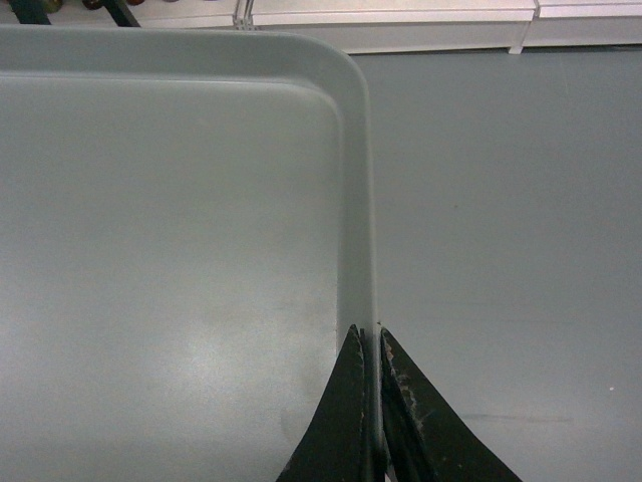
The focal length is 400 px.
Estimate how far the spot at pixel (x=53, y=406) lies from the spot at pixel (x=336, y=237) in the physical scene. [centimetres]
8.7 centimeters
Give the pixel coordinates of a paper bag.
no paper bag visible
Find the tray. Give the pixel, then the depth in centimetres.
(x=172, y=231), 12.5 centimeters
